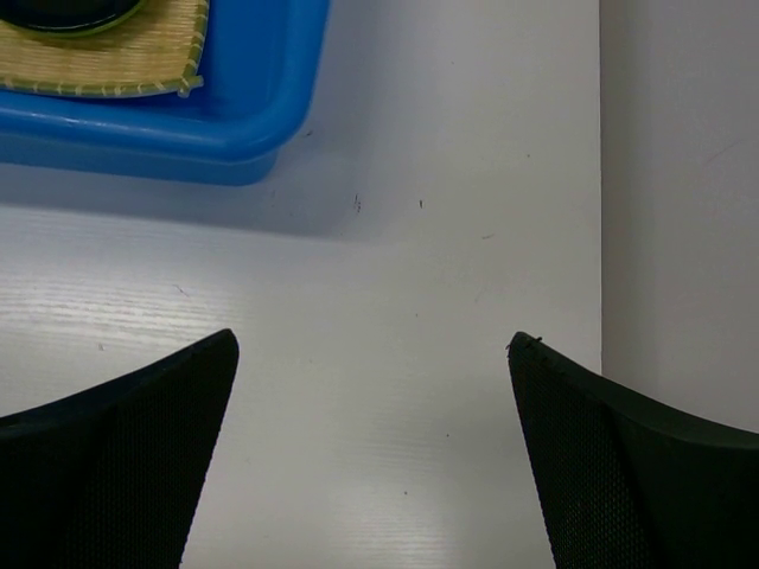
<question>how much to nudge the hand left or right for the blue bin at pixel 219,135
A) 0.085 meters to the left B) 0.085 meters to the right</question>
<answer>A</answer>
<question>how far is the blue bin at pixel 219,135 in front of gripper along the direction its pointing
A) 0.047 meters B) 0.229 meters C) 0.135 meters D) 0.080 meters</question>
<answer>C</answer>
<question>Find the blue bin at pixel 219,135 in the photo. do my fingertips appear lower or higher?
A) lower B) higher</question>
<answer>A</answer>
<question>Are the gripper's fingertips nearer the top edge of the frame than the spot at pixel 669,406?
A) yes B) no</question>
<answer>A</answer>
